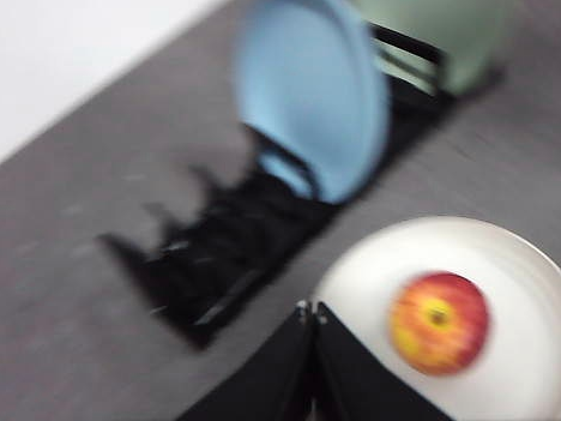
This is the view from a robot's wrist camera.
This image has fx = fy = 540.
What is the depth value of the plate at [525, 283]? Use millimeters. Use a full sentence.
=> The camera sees the plate at [525, 283] at a depth of 406 millimeters.
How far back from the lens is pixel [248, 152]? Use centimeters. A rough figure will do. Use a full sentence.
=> From where the picture was taken, pixel [248, 152] is about 63 centimeters away.
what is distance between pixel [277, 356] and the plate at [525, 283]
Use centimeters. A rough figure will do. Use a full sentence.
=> Going straight from pixel [277, 356] to the plate at [525, 283] covers 36 centimeters.
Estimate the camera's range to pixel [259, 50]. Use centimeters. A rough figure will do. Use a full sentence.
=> Pixel [259, 50] has a depth from the camera of 53 centimeters.
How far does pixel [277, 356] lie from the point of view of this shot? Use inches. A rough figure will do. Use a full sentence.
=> Along the camera's viewing axis, pixel [277, 356] is 4 inches out.
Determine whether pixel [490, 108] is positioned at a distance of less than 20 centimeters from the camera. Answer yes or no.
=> No
